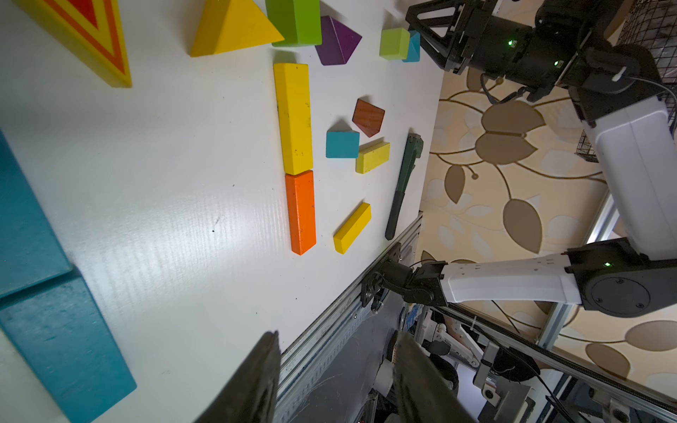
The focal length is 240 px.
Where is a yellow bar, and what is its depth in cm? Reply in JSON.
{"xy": [292, 84], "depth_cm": 20.5}
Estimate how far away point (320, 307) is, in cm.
37.0
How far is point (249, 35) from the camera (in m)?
0.15
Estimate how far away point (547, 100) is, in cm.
56.0
